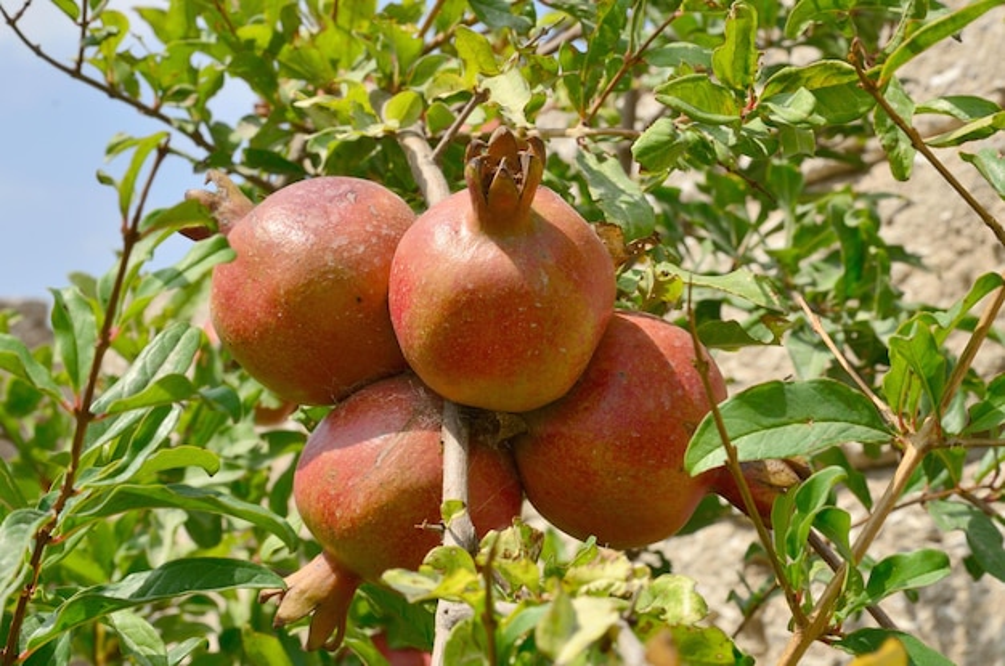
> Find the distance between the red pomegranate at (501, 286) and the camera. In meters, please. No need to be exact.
0.64 meters
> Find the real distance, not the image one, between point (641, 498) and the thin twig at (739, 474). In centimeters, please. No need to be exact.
6 centimeters
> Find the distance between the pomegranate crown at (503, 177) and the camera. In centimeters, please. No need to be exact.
63 centimeters
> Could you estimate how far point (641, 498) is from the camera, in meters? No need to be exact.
0.67 meters
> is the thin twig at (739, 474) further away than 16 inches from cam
yes
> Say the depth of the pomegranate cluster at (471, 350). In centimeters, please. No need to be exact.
64 centimeters
